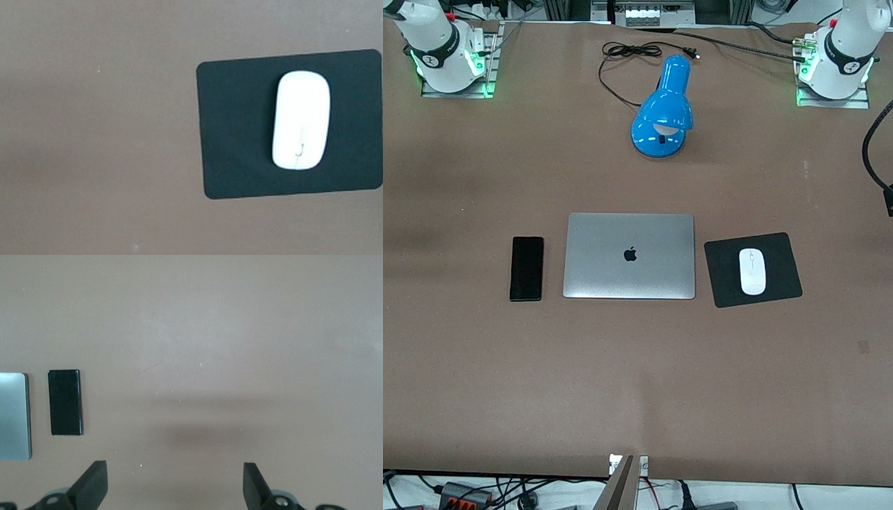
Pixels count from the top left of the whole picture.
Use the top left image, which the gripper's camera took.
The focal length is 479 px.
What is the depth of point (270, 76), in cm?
54.2
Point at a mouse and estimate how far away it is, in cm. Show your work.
Pixel: (300, 119)
Edge pixels: (297, 169), (306, 70)
Size in the image = sqrt((306 - 297)**2 + (169 - 70)**2) = 99 px
Physical size ~ 11.2 cm
Distance = focal length * physical size / size in the image = 479 * 11.2 / 99 = 54.2 cm
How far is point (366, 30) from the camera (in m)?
0.53
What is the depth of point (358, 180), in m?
0.56
